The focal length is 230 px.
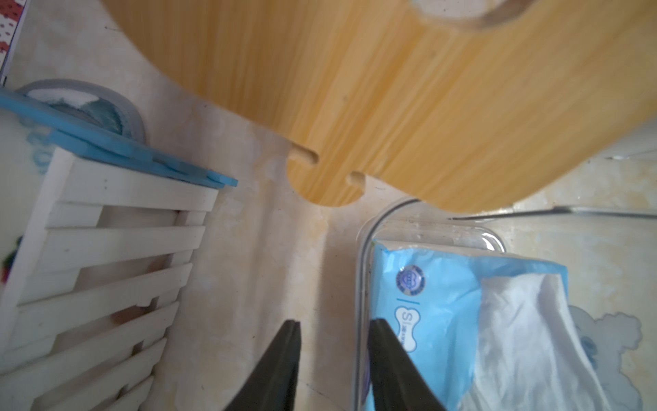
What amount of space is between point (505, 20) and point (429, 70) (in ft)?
0.05

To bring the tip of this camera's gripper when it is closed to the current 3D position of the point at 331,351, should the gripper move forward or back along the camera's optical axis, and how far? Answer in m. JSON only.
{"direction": "forward", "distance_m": 0.086}

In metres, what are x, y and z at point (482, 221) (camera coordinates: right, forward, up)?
(0.117, 0.179, -0.013)

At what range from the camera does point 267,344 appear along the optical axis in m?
0.19

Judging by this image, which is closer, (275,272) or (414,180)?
(414,180)

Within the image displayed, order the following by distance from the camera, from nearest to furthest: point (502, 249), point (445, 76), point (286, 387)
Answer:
point (445, 76) < point (286, 387) < point (502, 249)

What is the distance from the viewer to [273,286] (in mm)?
190

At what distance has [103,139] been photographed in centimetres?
9.9

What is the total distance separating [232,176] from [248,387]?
0.552 feet

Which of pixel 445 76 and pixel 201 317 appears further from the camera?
pixel 201 317

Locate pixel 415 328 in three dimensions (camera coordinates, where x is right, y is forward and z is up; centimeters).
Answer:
(4.0, 11.1, -5.6)

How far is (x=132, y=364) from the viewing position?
16.3 centimetres

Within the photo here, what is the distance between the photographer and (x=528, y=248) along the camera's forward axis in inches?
6.83

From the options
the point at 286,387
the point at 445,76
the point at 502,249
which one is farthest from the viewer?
the point at 502,249

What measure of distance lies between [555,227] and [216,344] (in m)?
0.28

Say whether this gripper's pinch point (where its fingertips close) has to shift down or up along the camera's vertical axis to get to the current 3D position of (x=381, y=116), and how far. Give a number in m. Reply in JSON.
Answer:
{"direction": "up", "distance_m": 0.070}

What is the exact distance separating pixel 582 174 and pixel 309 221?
8.29 inches

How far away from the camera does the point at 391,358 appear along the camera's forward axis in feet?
0.23

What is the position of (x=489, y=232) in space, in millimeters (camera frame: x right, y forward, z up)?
(121, 177, -21)

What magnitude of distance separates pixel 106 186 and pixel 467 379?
0.19 meters

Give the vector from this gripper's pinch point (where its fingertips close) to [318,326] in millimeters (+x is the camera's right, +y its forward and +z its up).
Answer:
(-11, 89, -41)

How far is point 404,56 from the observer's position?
0.05 metres

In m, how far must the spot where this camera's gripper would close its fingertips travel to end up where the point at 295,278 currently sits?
0.10

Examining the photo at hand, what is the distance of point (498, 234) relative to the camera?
0.18 m

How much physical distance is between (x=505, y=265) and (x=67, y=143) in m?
0.21

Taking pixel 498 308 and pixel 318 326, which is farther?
pixel 318 326

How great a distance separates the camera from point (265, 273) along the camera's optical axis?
7.54 inches
